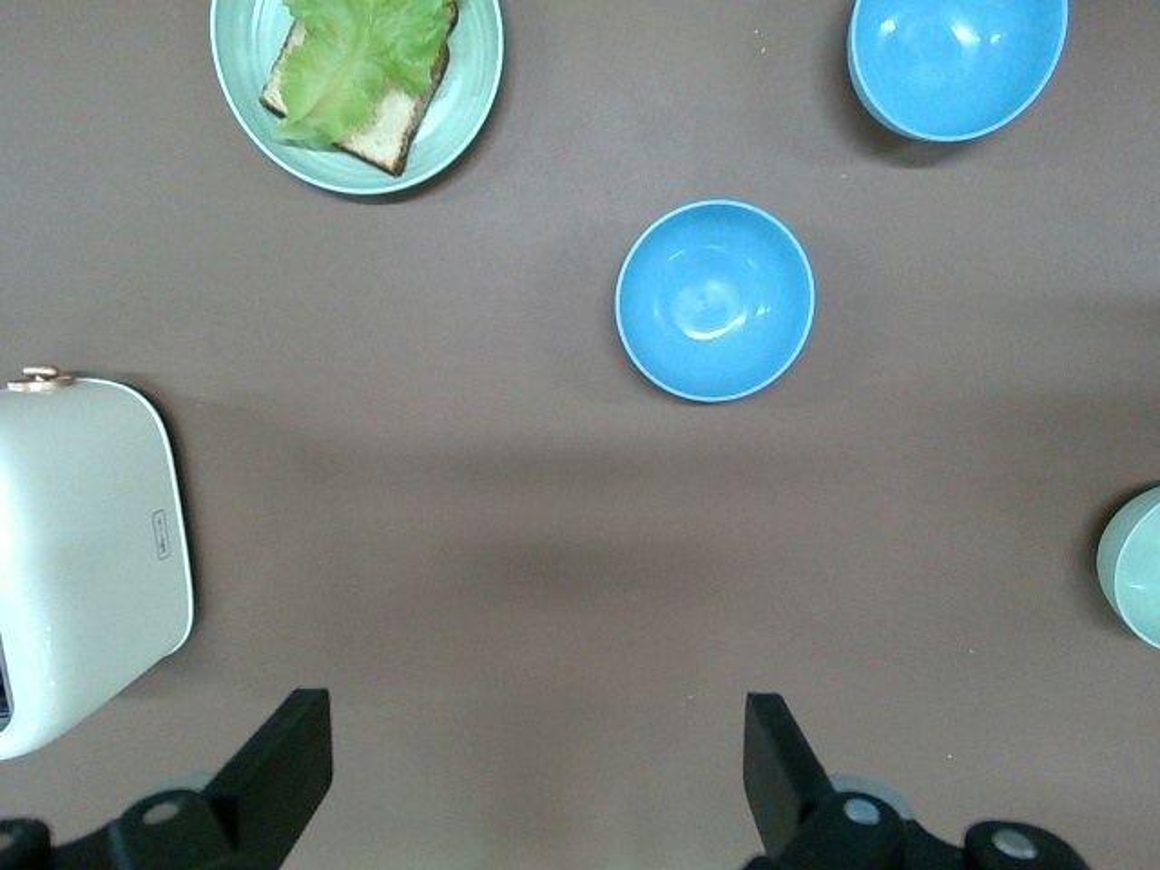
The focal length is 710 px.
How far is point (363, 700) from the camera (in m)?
0.595
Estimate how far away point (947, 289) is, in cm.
51.7
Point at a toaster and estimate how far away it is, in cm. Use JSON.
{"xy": [95, 551], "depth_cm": 45.0}
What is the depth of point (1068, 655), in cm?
57.4
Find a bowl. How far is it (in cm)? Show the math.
Pixel: (715, 289)
Edges: (642, 372), (786, 229)
Size in the image = sqrt((786 - 642)**2 + (372 - 229)**2) = 203 px
True size ~ 13.5 cm
Distance from the camera = focal length * true size / size in the image = 710 * 13.5 / 203 = 47.2 cm
